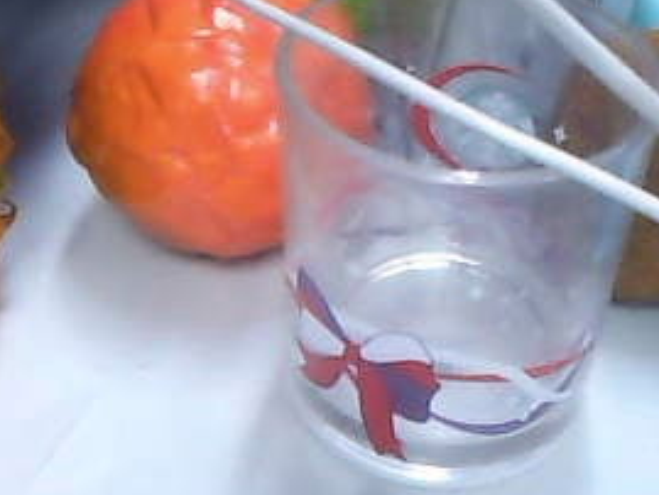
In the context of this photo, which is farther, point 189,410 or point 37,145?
point 37,145

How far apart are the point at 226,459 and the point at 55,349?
0.056 meters

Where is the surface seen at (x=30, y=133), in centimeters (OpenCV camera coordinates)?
(-9.3, -3.6, 35.2)

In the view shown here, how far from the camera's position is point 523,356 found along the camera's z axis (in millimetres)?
230

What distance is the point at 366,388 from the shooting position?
242 millimetres

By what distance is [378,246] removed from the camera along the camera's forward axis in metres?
0.215

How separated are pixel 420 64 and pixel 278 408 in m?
0.089

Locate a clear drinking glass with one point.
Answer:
(447, 219)

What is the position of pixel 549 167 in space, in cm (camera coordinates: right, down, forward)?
(4.0, -1.4, 20.1)

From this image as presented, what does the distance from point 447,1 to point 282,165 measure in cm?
5.8

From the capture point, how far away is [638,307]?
0.297m

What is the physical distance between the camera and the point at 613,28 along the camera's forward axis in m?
0.236

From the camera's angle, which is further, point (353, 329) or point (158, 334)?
point (158, 334)

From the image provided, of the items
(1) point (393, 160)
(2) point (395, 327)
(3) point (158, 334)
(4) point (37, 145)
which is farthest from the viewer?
(4) point (37, 145)

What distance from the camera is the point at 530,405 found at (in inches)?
9.52

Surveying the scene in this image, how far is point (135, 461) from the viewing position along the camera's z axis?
262mm

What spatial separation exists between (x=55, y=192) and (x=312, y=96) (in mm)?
122

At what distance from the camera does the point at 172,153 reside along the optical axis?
269 mm
